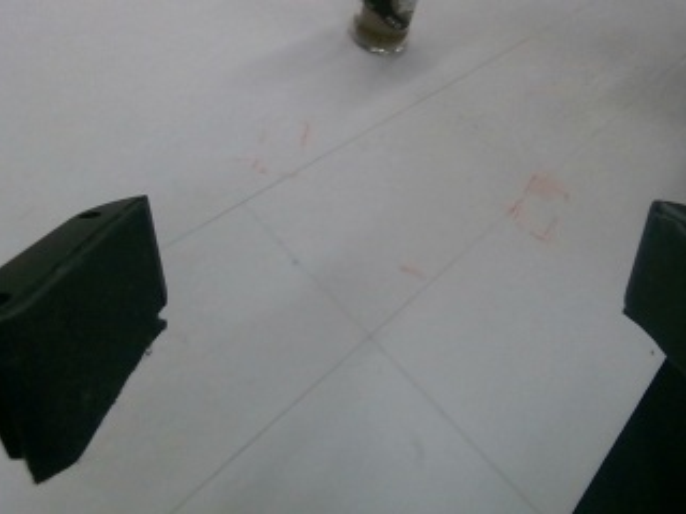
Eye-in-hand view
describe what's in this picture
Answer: Two dark gripper fingers frame a whitish surface with thin lines and faint reddish marks, and the base of a glass container shows at the top edge.
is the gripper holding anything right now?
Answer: No, there's nothing between the fingers.
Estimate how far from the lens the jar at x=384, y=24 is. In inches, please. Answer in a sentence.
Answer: The distance from the camera to the jar at x=384, y=24 is 11.7 inches.
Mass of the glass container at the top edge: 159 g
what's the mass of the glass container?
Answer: The glass container's mass is 159 g.
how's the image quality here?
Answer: It's a bit soft and grainy, with dull, greyish lighting.
